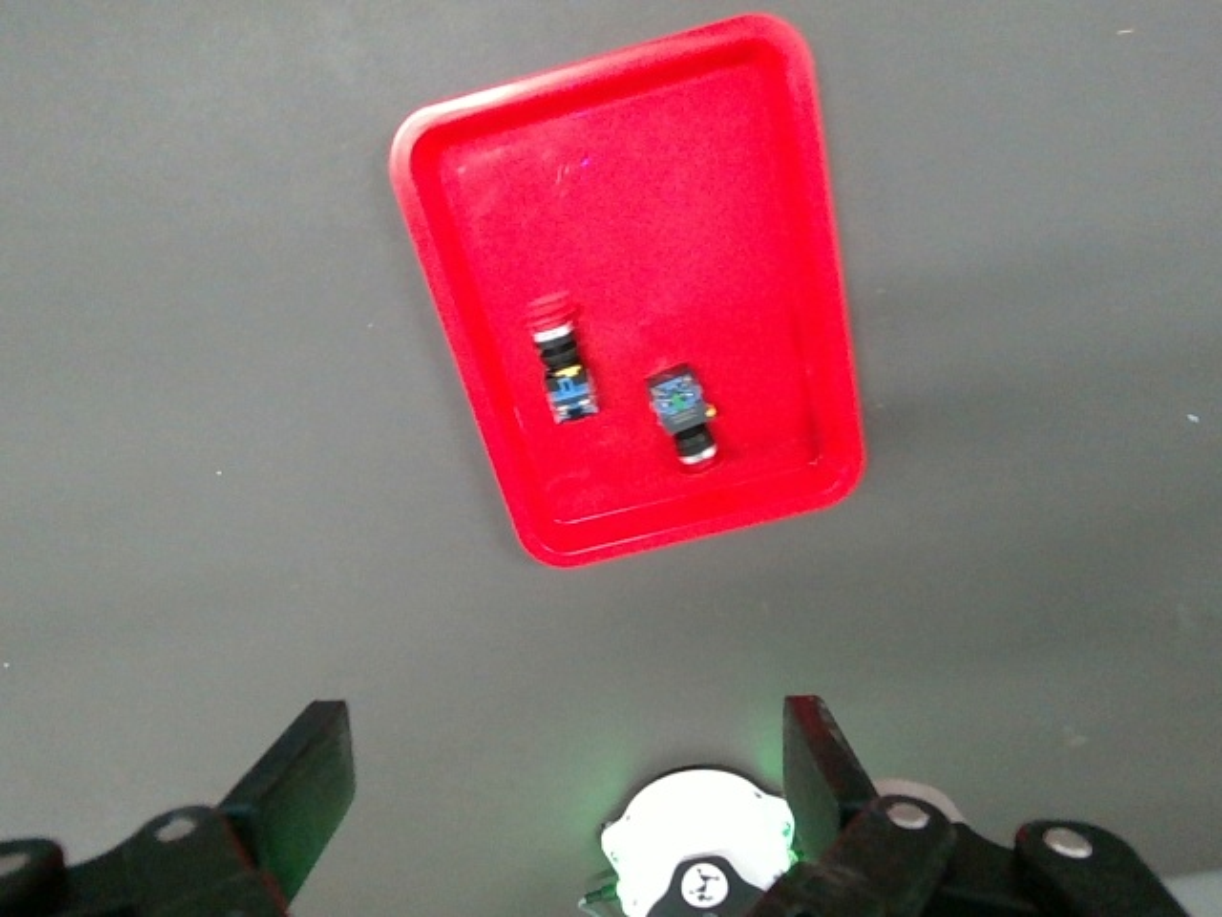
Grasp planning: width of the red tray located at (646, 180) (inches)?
around 10.5 in
